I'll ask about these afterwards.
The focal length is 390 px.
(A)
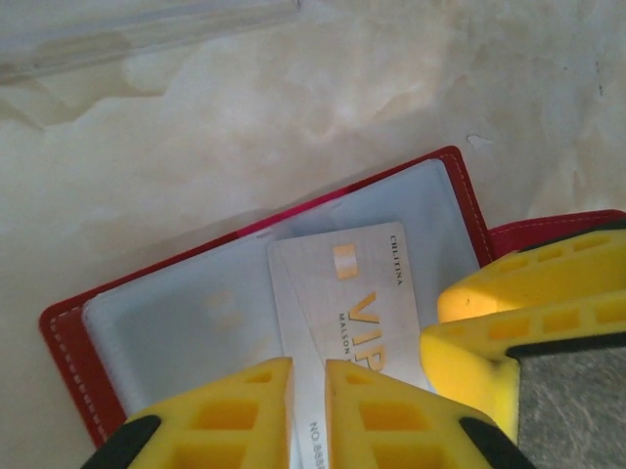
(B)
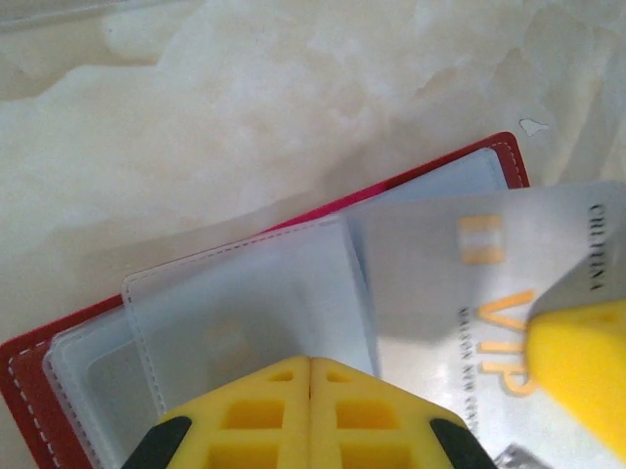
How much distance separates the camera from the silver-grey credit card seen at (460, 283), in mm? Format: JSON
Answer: {"result_mm": 87}
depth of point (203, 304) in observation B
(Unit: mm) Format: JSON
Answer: {"result_mm": 83}
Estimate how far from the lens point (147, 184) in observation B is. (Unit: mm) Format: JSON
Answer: {"result_mm": 90}
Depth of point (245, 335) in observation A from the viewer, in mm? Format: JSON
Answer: {"result_mm": 111}
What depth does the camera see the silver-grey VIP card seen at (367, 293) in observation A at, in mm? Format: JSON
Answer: {"result_mm": 130}
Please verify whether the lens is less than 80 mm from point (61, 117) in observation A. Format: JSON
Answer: {"result": false}
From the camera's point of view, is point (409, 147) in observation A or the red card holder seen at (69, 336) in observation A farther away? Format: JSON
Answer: {"result": "point (409, 147) in observation A"}
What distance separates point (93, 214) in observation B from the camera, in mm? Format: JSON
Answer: {"result_mm": 86}
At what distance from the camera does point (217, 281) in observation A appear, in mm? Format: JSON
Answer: {"result_mm": 109}
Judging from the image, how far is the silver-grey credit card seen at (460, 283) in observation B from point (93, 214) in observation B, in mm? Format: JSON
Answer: {"result_mm": 84}
